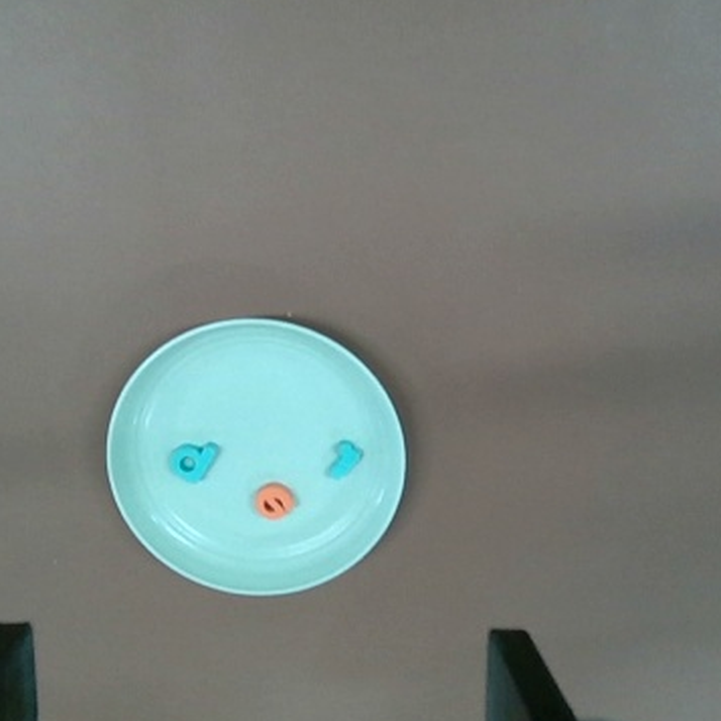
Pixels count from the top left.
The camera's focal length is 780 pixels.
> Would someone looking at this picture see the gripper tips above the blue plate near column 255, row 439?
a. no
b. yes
a
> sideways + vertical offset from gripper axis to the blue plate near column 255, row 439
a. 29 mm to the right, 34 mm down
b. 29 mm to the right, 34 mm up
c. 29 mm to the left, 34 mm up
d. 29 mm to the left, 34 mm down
d
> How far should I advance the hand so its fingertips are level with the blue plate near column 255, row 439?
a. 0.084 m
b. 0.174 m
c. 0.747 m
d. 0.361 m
d
